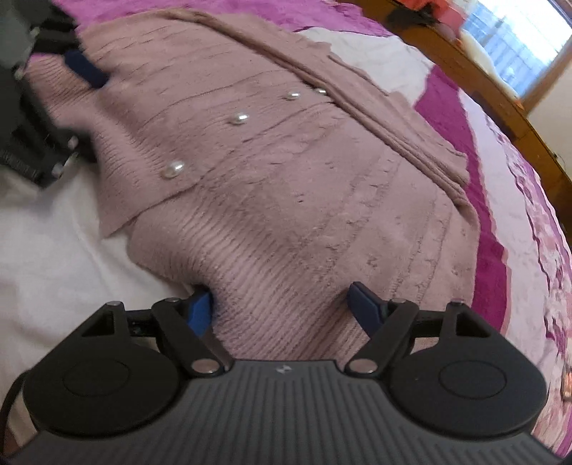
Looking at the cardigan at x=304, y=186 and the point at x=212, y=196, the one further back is the cardigan at x=304, y=186.
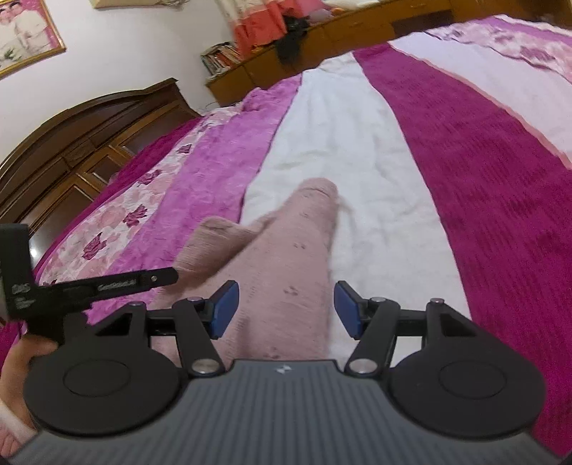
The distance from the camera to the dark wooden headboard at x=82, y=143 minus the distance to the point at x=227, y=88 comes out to -121 centimeters.
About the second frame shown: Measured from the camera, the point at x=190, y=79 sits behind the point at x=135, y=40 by 57 centimeters.
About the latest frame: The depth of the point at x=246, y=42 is 204 centimeters.
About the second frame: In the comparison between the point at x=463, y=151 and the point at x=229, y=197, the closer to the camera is the point at x=463, y=151.
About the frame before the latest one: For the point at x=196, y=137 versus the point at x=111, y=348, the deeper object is the point at x=196, y=137.
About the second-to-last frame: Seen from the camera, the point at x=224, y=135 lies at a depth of 17 centimeters.
